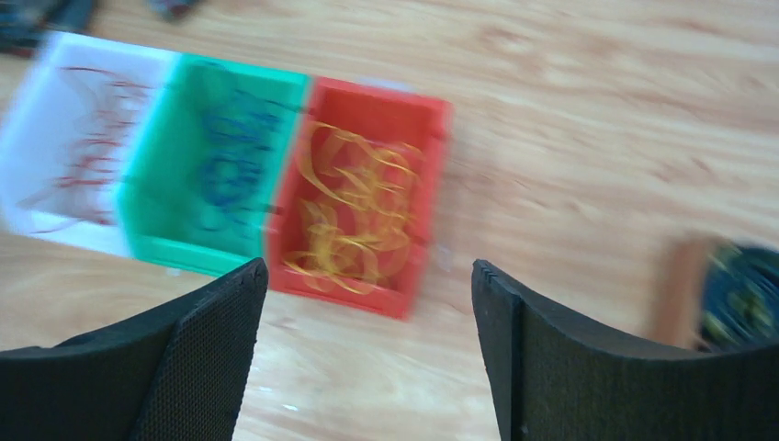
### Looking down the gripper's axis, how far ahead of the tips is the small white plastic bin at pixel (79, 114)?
~23.7 cm

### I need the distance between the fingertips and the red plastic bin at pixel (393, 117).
~22.9 cm

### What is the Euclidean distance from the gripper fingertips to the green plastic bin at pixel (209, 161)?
~30.7 cm

